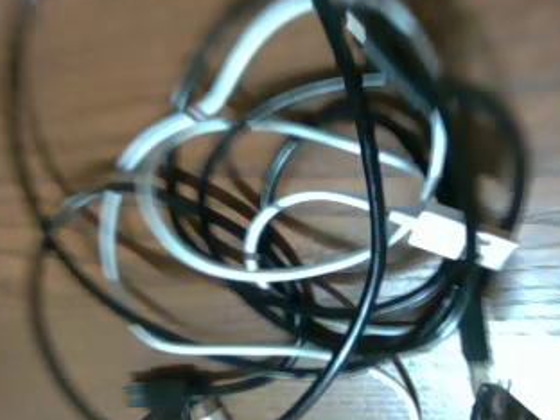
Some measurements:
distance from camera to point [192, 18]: 19.9cm.
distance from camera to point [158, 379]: 26.1cm.
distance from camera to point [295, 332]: 21.7cm.
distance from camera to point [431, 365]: 20.2cm.
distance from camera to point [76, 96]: 22.9cm.
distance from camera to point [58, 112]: 23.5cm.
